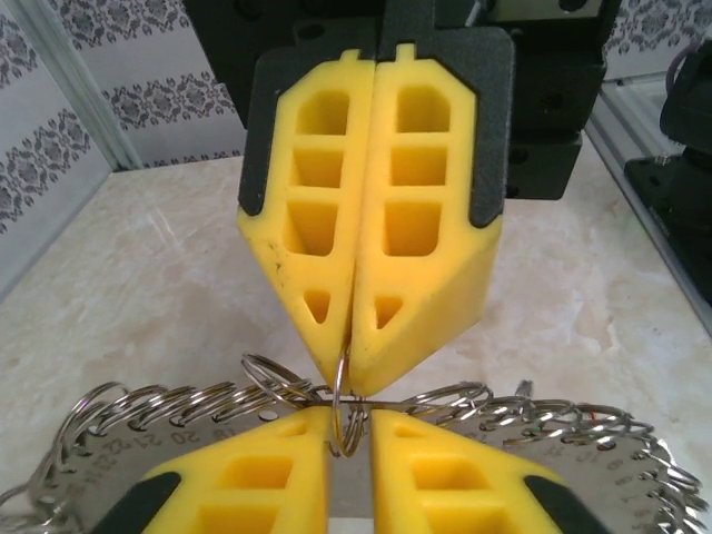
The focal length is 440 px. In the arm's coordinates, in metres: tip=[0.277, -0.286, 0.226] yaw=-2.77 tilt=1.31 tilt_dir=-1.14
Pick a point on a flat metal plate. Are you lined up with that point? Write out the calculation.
Flat metal plate: pixel (168, 446)
Spot straight below the gripper: (352, 430)
Offset right in the image ≈ -0.057 m
Offset up in the image ≈ 0.011 m (as if seen from straight overhead; perspective puts the point's pixel below the landing spot)
Image right, in the arm's axes = (cos(yaw), sin(yaw)) = (cos(-2.77), sin(-2.77)) = (-0.932, -0.363)
Image up, in the arm's axes = (-sin(yaw), cos(yaw)) = (0.363, -0.932)
Move = offset right * image right + offset up * image up = -0.057 * (-0.932, -0.363) + 0.011 * (0.363, -0.932) = (0.057, 0.010) m
Target = tip + move = (0.277, -0.286) + (0.057, 0.010) = (0.334, -0.276) m
Distance to move = sqrt(0.057^2 + 0.010^2) = 0.058 m
Lined up (within 0.02 m)? 0.058 >= 0.02, so no
